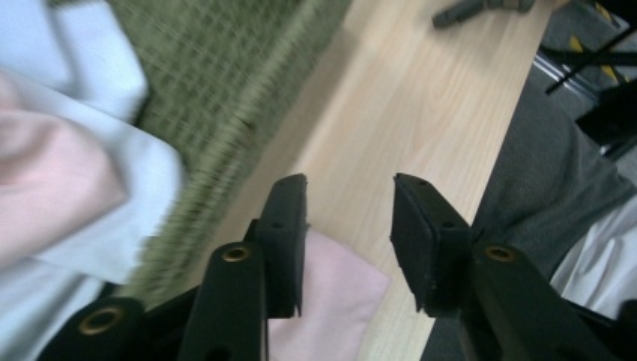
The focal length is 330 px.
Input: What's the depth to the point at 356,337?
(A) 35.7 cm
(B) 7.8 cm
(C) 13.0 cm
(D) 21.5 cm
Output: D
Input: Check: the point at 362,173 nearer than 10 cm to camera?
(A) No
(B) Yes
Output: A
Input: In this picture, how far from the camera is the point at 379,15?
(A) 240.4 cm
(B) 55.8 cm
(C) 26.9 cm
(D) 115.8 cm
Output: C
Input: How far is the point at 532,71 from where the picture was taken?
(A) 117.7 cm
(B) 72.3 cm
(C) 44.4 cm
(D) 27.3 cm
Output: A
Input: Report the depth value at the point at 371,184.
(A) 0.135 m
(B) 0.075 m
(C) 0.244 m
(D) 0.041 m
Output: C
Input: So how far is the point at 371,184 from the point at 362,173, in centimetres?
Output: 1.0 cm
